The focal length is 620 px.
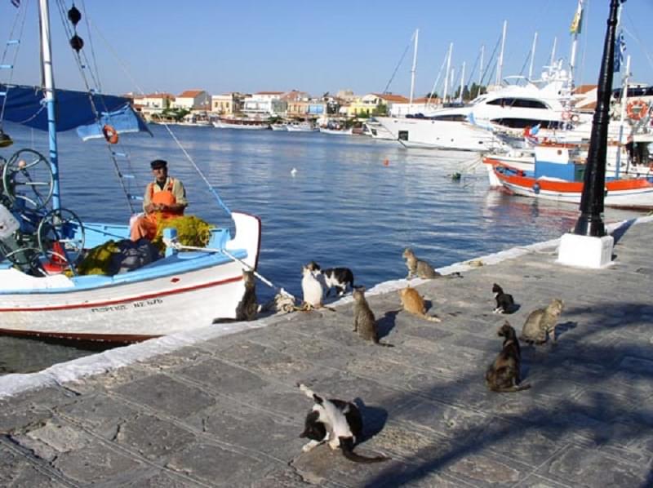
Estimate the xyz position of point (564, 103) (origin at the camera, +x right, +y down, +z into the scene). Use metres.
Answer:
(21.16, -12.52, 55.16)

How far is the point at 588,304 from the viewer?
7910 millimetres

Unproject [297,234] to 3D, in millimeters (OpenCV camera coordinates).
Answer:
(-1009, -327, 21594)

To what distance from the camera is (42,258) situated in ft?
31.8

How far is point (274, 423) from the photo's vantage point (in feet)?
14.2

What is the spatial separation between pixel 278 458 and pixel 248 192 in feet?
96.4

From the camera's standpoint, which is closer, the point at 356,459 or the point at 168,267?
the point at 356,459

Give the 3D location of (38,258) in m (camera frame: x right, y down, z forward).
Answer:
(-4.38, 0.22, 9.44)

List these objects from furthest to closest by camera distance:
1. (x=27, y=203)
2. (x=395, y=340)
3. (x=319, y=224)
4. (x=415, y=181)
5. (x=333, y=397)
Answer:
(x=415, y=181), (x=319, y=224), (x=27, y=203), (x=395, y=340), (x=333, y=397)

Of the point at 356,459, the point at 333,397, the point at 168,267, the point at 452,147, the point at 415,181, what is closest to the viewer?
the point at 356,459

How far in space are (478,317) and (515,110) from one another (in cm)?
6588

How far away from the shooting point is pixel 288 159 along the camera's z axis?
58031mm

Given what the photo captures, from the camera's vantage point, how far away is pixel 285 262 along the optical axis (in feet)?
56.5

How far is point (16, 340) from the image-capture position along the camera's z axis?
32.9ft

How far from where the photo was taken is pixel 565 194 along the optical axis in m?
32.0

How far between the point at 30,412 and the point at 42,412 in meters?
0.08

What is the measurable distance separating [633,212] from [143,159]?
113 feet

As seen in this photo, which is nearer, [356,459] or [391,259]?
[356,459]

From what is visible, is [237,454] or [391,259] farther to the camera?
[391,259]

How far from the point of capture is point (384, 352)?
5855 mm

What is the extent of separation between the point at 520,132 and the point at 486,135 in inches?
280

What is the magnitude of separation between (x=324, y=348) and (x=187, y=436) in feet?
6.60

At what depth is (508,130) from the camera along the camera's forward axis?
2635 inches
